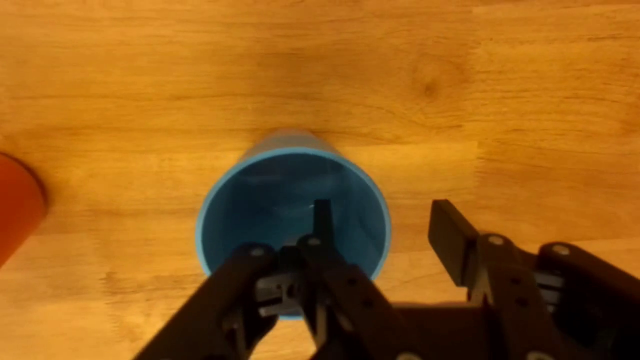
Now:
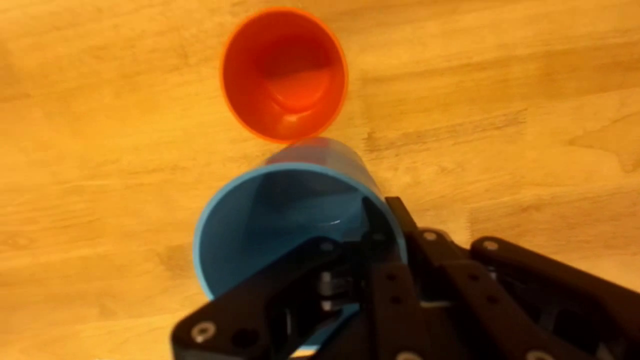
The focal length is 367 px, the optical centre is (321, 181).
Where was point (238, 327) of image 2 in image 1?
on the gripper
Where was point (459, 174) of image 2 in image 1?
hidden
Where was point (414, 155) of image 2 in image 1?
[171, 301]
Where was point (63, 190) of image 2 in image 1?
out of view
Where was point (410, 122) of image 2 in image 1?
[163, 265]
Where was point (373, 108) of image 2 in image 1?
[111, 246]
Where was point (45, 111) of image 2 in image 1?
out of view
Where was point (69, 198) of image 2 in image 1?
out of view
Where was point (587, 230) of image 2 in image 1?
out of view
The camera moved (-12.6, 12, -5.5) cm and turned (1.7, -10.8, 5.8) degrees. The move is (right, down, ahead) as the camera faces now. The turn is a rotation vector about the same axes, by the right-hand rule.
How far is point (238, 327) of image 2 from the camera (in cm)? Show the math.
Match in image 1: it moves with the camera, so can't triangulate
Depth ~ 8.5 cm
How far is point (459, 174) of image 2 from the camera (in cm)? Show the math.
Match in image 1: hidden, so can't triangulate
Depth ~ 32.2 cm
